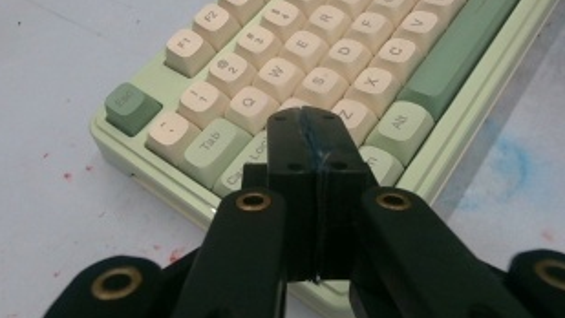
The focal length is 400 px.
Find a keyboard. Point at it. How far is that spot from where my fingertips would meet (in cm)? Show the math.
Where the fingertips would meet: pixel (297, 151), depth: about 10.8 cm
Keyboard: pixel (377, 35), depth: about 17.1 cm
Ahead = object depth - fingertip depth = 17.1 - 10.8 = 6.3 cm
Right of the fingertips: about 3.7 cm
Down from the fingertips: about -5.3 cm
Total distance = sqrt(ahead^2 + right^2 + down^2) = sqrt(6.3^2 + 3.7^2 + (-5.3)^2) = 9.0 cm
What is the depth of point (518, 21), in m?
0.169
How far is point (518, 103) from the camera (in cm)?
17.3
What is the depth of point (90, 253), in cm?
17.7
